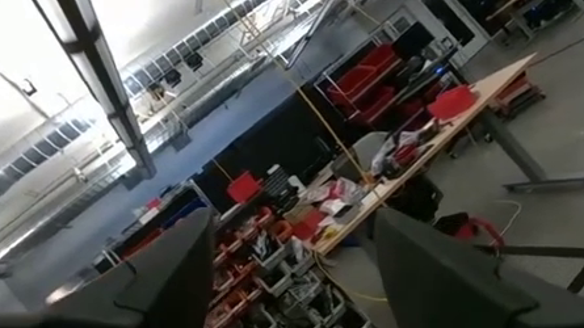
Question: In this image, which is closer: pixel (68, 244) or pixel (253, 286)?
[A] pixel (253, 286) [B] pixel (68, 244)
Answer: [A]

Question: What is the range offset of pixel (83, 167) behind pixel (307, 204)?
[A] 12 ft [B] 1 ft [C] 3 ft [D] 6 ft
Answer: [D]

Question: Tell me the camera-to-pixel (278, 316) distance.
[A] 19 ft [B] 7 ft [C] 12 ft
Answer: [B]

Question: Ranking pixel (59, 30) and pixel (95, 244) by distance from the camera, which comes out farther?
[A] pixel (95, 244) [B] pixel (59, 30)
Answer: [A]

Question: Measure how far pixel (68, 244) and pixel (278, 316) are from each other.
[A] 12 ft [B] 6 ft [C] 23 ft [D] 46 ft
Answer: [A]

